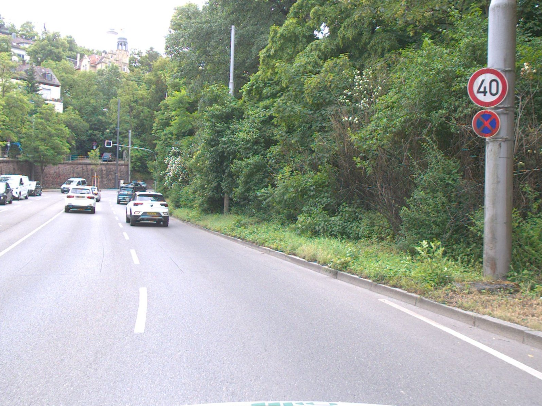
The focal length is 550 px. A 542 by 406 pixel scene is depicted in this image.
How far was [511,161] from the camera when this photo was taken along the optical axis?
10.0 metres

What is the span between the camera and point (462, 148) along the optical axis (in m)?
10.5

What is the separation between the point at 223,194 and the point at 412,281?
19.1 meters

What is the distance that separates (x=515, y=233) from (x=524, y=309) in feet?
6.66

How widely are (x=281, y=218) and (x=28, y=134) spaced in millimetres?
58372

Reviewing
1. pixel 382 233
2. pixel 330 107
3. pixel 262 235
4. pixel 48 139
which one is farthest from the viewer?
pixel 48 139

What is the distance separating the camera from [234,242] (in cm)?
1855

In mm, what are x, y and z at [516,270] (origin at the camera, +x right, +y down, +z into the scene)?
(3886, 1012, 8695)

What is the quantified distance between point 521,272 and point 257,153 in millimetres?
14238

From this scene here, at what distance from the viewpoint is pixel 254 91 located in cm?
2462

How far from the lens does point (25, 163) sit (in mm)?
70271

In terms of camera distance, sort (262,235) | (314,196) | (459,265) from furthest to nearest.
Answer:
(262,235)
(314,196)
(459,265)

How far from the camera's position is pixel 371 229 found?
1419cm

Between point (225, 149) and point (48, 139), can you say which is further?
point (48, 139)

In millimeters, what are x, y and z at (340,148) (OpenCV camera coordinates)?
(1991, -1481, 15542)

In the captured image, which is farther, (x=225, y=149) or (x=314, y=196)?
(x=225, y=149)

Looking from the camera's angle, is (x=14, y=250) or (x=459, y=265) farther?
(x=14, y=250)

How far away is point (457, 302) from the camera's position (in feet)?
24.2

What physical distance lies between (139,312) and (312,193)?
920 cm

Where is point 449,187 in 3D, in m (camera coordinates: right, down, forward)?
(3.48, -0.28, 10.70)

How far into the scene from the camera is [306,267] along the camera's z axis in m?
12.3

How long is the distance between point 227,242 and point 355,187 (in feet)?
16.5

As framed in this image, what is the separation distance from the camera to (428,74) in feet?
37.7
